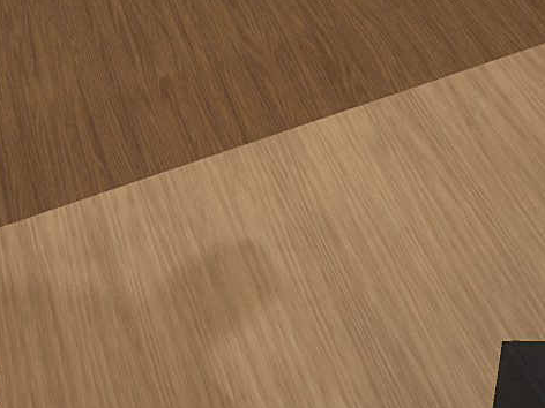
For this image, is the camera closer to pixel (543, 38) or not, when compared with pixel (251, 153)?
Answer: No.
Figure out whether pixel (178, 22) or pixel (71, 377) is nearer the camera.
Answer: Pixel (71, 377).
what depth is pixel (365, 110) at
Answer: Roughly 325 millimetres.
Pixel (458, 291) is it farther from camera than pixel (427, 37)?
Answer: No.
